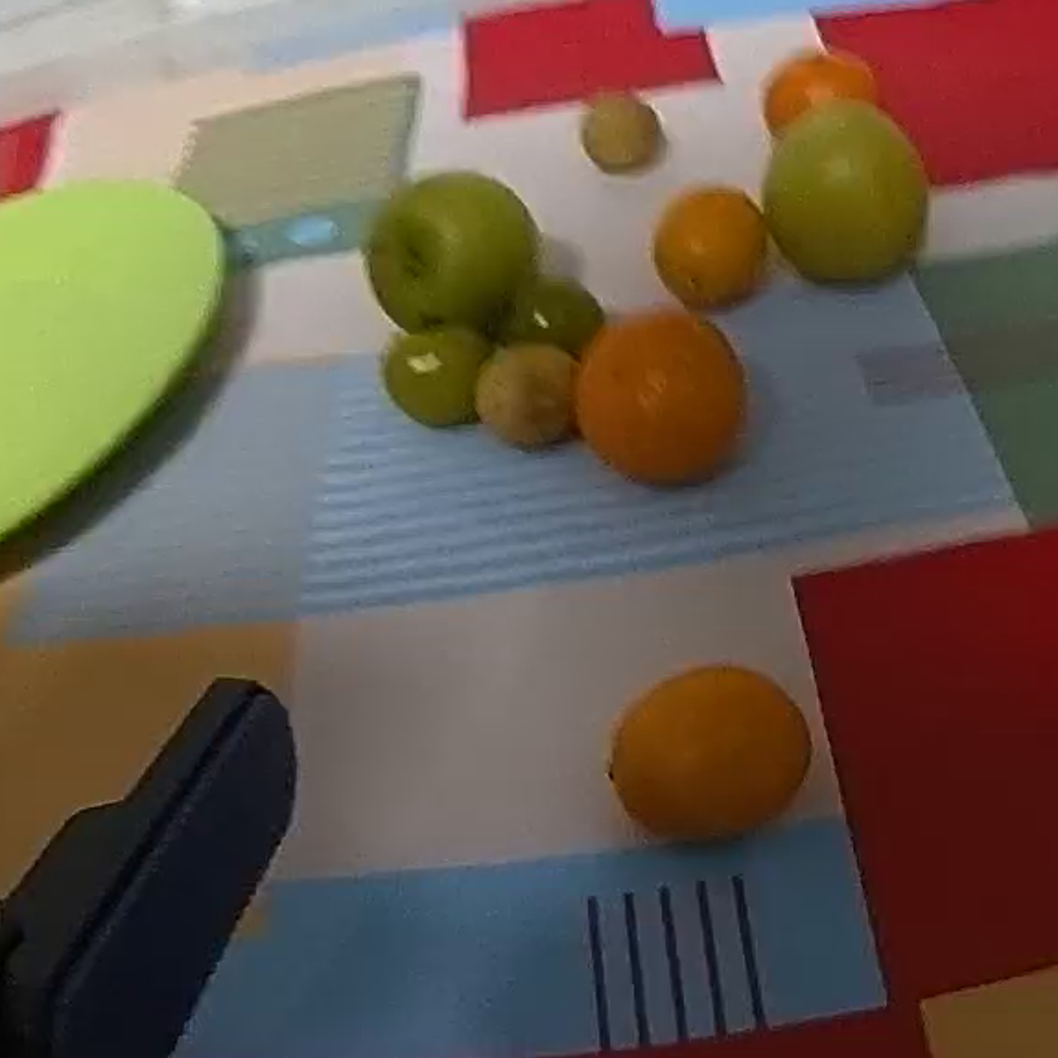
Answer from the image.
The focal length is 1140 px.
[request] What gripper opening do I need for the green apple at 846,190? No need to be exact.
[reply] Best guess: 2 in.
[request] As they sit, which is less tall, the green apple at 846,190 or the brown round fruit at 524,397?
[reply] It's the brown round fruit.
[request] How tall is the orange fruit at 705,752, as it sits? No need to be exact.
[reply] It's 1 in tall.
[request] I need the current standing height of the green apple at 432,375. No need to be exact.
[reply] It's 1 in tall.
